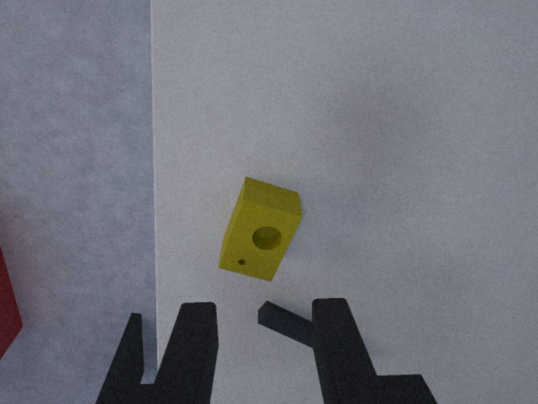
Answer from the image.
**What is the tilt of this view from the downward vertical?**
Approximately 31°

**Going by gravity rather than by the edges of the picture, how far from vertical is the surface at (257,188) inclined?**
Approximately 0°

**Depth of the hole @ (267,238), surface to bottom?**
Approximately 1.6 cm

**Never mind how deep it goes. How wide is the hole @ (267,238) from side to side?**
Approximately 2.2 cm

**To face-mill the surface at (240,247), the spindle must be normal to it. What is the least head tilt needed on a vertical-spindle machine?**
Approximately 0°

